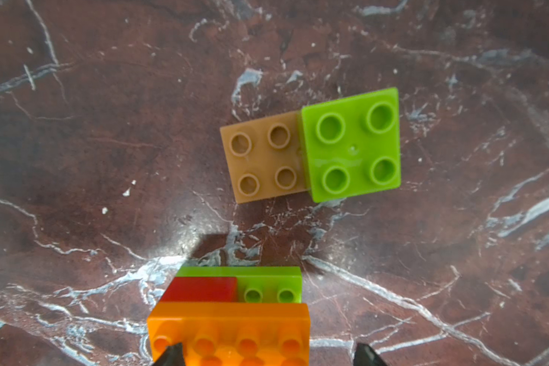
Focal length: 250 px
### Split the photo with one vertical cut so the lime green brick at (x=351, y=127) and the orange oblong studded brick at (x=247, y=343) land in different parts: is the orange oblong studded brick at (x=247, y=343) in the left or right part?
left

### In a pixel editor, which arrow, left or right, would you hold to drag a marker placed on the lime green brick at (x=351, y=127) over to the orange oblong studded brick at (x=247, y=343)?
left

